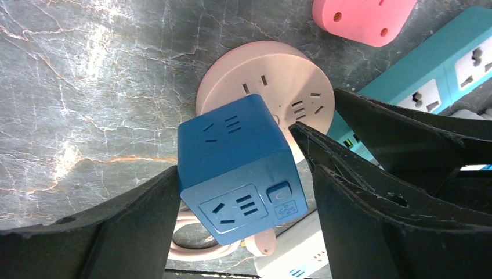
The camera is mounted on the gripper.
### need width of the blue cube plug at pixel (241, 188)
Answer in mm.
57 mm

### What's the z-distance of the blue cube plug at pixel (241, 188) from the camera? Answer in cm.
12.5 cm

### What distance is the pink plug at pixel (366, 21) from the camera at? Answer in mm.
166 mm

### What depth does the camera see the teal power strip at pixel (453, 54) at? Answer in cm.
18.2 cm

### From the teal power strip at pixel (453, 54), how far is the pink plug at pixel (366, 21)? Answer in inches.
2.9 in

